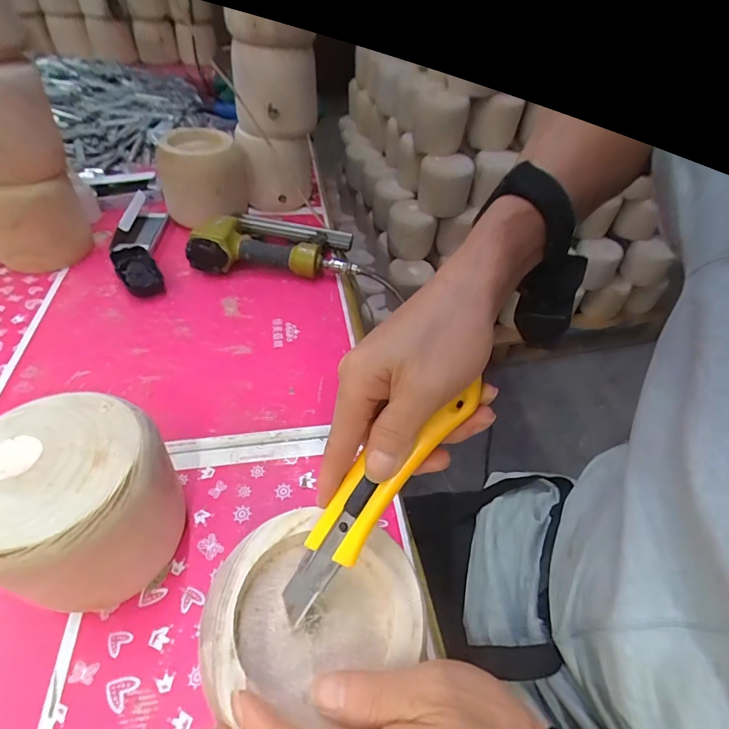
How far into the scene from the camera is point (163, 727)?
0.297 metres

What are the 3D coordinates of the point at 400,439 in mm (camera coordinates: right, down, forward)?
(18, 37, 213)

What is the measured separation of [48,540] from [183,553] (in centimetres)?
14.3

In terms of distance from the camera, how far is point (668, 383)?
26.7 centimetres

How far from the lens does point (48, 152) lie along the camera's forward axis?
553 mm

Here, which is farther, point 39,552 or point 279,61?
point 279,61

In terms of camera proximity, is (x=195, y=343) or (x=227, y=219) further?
(x=227, y=219)

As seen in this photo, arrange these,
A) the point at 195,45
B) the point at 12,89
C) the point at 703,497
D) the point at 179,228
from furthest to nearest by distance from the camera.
the point at 195,45
the point at 179,228
the point at 12,89
the point at 703,497

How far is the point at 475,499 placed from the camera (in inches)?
19.32

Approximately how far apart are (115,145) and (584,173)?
1.002 m

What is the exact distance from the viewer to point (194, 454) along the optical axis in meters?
0.449

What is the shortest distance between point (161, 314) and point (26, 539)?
39.4 centimetres

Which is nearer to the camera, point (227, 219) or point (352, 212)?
point (227, 219)

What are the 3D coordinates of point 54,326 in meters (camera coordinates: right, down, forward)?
(-0.415, -0.050, 0.572)

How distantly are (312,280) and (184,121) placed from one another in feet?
2.076

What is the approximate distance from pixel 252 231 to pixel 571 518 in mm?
611

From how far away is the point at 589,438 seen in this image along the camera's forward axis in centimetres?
129.9

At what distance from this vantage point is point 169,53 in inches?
58.74

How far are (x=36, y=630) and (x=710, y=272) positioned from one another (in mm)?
531

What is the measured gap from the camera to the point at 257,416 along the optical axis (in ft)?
1.613

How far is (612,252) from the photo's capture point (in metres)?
1.434

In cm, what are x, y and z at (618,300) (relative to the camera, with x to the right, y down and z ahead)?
(89.0, -22.4, 149.5)

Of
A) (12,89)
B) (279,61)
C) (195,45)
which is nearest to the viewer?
(12,89)
